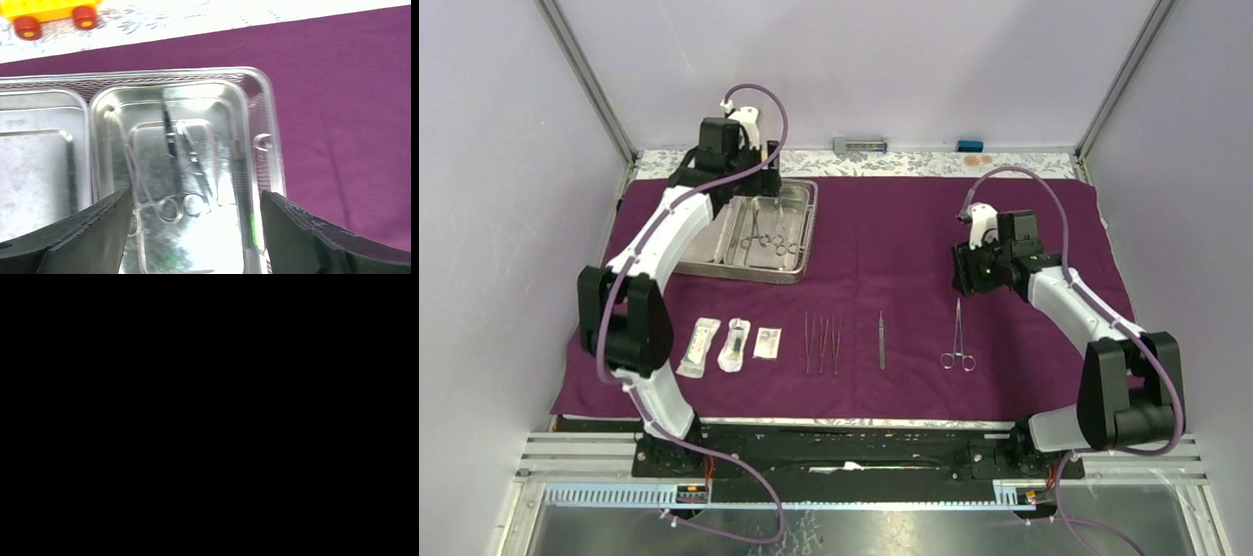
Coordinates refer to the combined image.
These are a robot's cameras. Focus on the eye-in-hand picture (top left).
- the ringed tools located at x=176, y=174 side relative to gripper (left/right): left
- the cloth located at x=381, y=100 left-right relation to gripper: right
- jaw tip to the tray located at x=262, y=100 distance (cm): 16.4
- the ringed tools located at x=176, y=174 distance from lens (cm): 32.3
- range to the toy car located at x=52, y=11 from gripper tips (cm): 29.0
